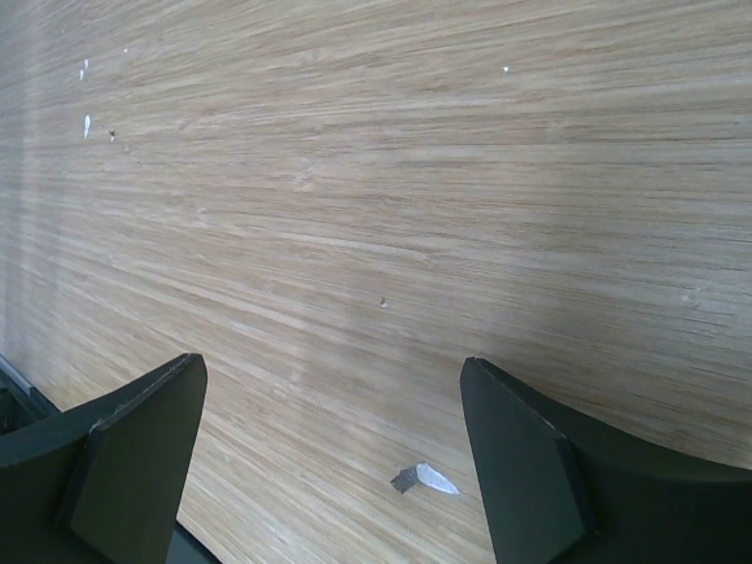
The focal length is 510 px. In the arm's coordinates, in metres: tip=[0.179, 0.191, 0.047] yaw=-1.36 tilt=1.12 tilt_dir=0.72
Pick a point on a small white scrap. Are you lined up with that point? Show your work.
Small white scrap: pixel (437, 480)
Going straight down, the gripper lands at: (403, 366)
Gap right in the image ≈ 0.012 m
Gap up in the image ≈ -0.037 m
Image right, in the arm's axes = (cos(yaw), sin(yaw)) = (cos(-1.36), sin(-1.36)) = (0.209, -0.978)
Image up, in the arm's axes = (-sin(yaw), cos(yaw)) = (0.978, 0.209)
Move = gap right × image right + gap up × image up = 0.012 × (0.209, -0.978) + (-0.037) × (0.978, 0.209) = (-0.034, -0.019) m
Goal = tip + move = (0.179, 0.191) + (-0.034, -0.019) = (0.145, 0.172) m
Distance to move = √((-0.034)² + (-0.019)²) = 0.039 m
Lined up (within 0.02 m)? 0.039 ≥ 0.02, so no
